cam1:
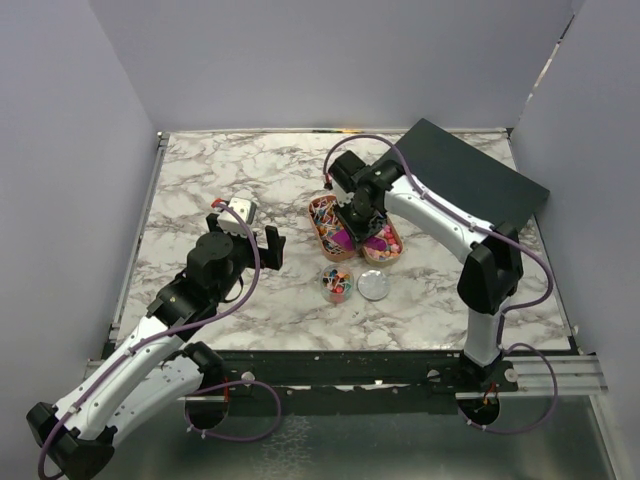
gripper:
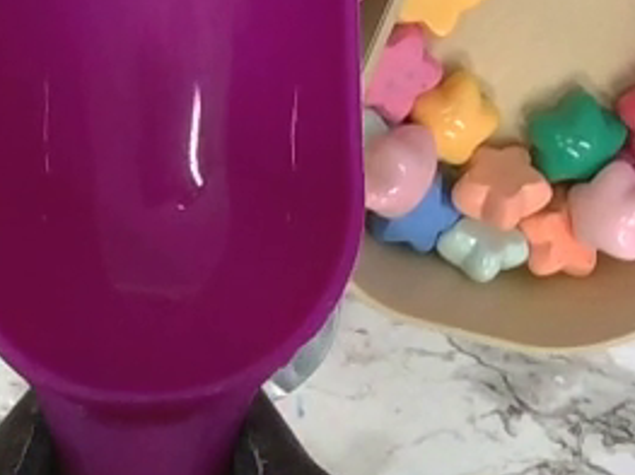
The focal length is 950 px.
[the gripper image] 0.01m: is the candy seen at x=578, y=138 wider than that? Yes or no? Yes
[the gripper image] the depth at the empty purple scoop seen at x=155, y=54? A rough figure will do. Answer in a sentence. The camera sees the empty purple scoop seen at x=155, y=54 at a depth of 0.15m.
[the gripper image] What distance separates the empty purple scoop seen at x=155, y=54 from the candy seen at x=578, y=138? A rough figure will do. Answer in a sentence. From the empty purple scoop seen at x=155, y=54 to the candy seen at x=578, y=138 it is 0.13m.
